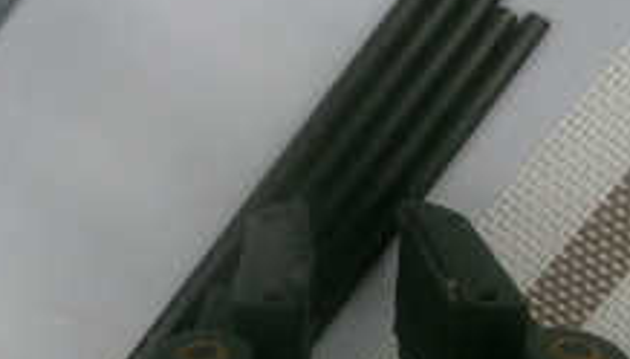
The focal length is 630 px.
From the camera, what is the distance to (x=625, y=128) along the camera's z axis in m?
0.11

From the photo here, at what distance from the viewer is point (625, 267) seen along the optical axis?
109 mm

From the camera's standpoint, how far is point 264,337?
7.1 centimetres

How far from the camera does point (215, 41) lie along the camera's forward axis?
11.2 centimetres

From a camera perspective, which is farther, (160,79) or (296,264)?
(160,79)

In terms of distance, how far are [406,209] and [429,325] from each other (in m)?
0.03

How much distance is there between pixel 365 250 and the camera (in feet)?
0.36

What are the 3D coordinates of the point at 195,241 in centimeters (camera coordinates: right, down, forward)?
(-2.2, 1.2, 11.6)

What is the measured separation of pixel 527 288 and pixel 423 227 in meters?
0.04

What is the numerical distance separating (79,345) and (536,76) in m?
0.10

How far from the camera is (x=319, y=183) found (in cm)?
11.0

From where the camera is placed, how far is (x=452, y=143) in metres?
0.11

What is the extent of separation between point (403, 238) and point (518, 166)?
3.1 centimetres

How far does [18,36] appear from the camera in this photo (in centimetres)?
11.5

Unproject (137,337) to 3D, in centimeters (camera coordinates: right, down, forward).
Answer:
(-3.4, 3.0, 11.8)

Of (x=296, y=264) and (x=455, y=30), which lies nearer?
(x=296, y=264)

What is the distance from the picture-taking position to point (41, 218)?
0.12m

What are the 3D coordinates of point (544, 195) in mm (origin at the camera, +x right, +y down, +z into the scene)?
(40, 3, 109)
